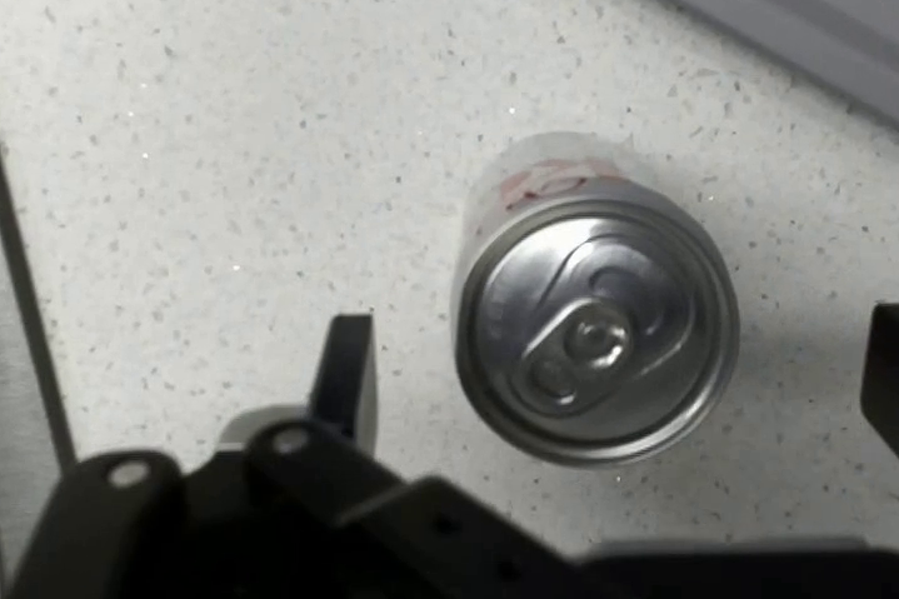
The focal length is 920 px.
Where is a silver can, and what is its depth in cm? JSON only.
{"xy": [594, 298], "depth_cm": 17.5}
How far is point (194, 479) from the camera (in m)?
0.117
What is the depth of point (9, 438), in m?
0.298
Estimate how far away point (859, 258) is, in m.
0.269
